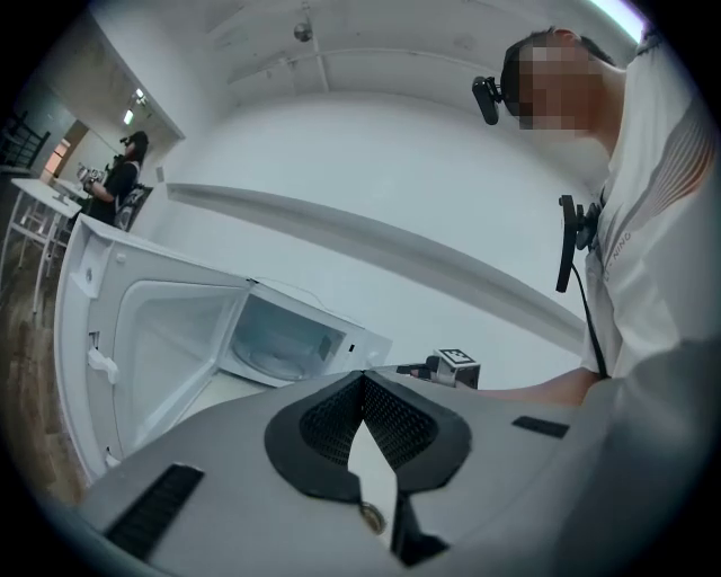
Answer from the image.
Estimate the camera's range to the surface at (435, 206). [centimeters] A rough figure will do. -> It's about 75 centimeters away.
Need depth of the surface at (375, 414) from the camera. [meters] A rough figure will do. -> Approximately 0.09 meters.
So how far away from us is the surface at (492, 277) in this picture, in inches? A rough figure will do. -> About 29 inches.
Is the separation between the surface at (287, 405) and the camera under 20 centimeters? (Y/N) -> Y
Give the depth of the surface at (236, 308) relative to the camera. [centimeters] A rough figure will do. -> Depth: 33 centimeters.
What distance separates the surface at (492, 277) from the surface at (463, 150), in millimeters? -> Somewhere around 869 millimeters.
